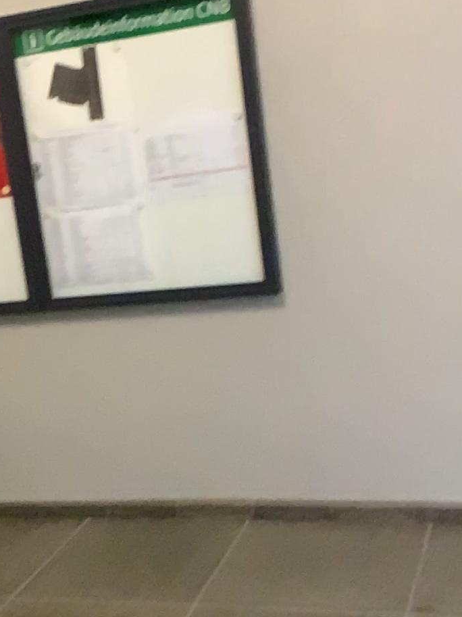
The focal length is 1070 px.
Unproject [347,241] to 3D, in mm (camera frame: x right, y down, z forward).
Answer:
(408, -234, 3816)

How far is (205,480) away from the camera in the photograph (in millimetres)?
4157

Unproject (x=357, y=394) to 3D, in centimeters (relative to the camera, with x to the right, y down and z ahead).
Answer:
(46, 31, 392)

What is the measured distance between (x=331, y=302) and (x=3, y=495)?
163 cm

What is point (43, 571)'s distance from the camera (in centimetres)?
383

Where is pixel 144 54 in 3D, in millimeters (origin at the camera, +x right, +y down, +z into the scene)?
(-311, -916, 3867)

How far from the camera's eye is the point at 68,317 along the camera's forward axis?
417 cm

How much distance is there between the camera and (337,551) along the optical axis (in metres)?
3.73

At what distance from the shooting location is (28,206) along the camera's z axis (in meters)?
4.10

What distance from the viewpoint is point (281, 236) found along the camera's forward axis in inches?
152

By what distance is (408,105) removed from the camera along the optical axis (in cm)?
365

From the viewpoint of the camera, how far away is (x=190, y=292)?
4.01 m

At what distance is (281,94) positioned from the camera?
3761 millimetres
